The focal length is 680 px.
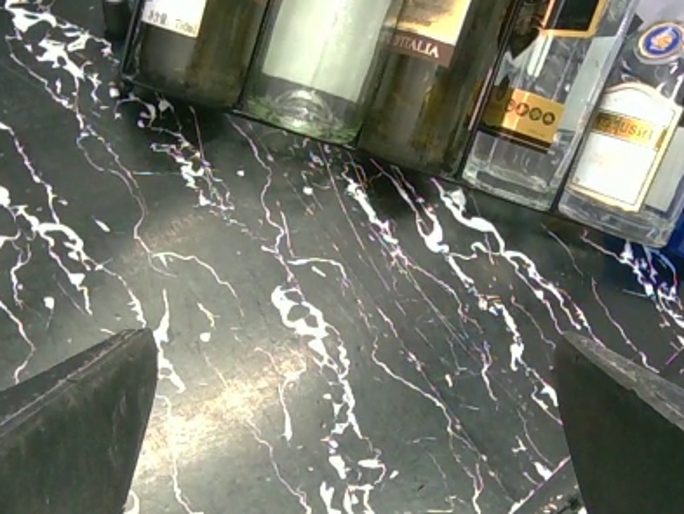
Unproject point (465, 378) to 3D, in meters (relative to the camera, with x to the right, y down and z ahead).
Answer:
(0.084, 0.083, 0.461)

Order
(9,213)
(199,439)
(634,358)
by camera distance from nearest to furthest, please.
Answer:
(199,439)
(9,213)
(634,358)

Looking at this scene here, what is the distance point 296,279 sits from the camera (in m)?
0.455

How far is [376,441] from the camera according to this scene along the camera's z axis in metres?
0.419

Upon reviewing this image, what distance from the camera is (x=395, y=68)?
471 mm

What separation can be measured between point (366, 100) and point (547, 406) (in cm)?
25.2

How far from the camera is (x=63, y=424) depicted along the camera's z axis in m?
0.104

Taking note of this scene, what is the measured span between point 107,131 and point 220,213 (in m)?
0.094

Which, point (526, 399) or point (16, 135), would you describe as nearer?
point (16, 135)

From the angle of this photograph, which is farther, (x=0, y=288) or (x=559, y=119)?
(x=559, y=119)

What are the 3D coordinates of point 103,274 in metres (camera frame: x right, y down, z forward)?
(-0.143, 0.011, 0.413)

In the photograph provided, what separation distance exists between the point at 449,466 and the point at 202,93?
0.939 ft

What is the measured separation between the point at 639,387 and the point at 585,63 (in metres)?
0.420

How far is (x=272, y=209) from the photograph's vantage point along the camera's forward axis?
18.69 inches

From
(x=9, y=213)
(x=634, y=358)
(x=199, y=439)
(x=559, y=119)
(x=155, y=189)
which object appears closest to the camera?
(x=199, y=439)

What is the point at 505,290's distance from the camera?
20.05 inches

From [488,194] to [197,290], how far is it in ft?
0.781

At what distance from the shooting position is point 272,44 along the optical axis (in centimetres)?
47.2

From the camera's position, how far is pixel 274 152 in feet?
1.636

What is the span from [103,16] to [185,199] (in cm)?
15.5

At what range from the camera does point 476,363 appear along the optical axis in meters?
0.470

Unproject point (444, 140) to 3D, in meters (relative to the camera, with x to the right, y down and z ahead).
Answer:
(0.072, -0.082, 0.478)

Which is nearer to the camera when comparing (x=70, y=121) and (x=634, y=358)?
(x=70, y=121)
